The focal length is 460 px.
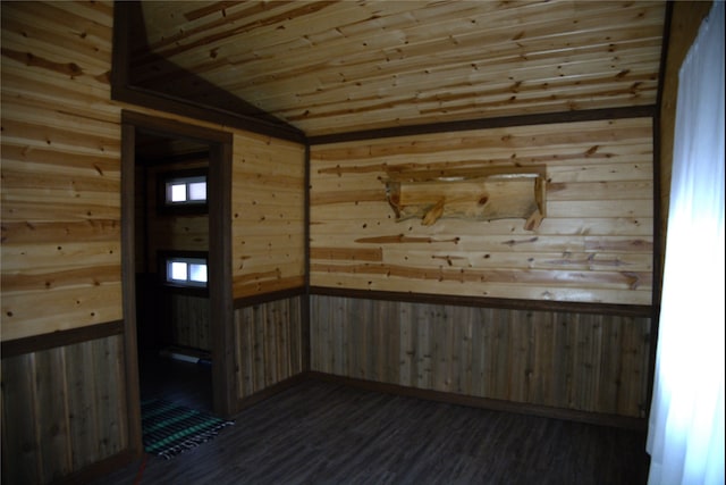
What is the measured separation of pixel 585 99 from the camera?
10.8 feet

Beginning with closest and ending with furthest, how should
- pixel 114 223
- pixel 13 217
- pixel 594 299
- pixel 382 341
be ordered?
pixel 13 217
pixel 114 223
pixel 594 299
pixel 382 341

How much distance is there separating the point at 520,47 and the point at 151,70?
2796mm

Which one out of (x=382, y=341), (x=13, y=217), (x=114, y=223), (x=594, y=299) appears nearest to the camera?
(x=13, y=217)

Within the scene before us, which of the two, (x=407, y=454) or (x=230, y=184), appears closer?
(x=407, y=454)

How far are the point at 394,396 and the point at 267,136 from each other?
2543mm

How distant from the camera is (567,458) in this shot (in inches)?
116

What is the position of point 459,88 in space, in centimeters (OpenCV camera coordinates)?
(72, -114, 338)

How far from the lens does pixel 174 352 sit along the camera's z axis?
520 centimetres

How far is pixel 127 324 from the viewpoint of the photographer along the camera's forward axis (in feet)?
9.30

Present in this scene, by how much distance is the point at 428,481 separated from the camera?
2.70 m

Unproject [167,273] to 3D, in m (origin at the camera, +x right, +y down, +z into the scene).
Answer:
(-2.30, 0.36, 5.38)

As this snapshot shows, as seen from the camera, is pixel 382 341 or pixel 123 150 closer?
pixel 123 150

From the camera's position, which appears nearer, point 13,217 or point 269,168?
point 13,217

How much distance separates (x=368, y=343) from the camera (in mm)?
4289

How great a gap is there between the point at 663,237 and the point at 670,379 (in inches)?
59.9

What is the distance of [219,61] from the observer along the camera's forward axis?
3.40 m

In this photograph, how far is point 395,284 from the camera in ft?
13.6

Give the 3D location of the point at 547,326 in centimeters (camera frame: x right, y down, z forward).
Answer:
(145, 66, 359)

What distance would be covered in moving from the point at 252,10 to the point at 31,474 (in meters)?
2.86

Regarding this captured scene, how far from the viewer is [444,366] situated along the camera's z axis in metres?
3.95

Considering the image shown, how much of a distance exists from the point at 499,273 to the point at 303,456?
2028mm

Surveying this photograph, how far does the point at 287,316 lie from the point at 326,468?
1664mm
